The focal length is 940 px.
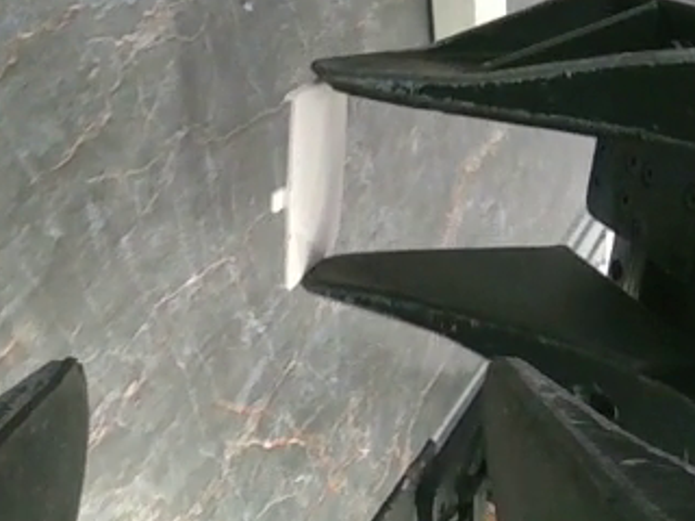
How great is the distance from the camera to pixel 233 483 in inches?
11.24

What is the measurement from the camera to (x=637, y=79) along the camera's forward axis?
184 millimetres

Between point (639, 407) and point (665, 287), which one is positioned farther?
point (665, 287)

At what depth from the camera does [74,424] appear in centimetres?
14.1

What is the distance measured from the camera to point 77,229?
20.7 centimetres

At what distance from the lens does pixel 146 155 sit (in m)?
0.225

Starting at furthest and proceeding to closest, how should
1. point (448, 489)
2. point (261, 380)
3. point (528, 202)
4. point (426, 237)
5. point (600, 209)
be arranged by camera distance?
point (528, 202), point (448, 489), point (426, 237), point (261, 380), point (600, 209)

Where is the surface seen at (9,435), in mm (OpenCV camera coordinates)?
(-40, 21, 108)

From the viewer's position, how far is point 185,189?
0.242m

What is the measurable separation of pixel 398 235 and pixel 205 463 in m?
0.143

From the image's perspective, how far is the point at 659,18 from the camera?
8.47 inches

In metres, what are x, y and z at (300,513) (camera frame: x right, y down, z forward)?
(-0.017, 0.090, 0.332)

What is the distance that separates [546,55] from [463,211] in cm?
23.5

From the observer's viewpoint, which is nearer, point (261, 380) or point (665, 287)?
point (665, 287)

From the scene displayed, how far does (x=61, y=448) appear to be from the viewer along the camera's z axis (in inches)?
5.19

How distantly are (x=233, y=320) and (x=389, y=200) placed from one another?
0.114 m

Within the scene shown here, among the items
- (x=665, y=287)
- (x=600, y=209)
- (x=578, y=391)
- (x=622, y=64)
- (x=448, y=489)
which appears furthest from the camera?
(x=448, y=489)

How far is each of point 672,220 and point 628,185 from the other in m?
0.019

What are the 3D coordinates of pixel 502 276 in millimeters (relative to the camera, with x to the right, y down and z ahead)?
(39, 4, 239)

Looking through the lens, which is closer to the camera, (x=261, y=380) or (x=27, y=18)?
(x=27, y=18)

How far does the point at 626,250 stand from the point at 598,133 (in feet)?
0.215

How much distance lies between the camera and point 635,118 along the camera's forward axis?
18.6 centimetres

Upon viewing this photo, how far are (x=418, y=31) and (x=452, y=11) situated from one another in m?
0.016
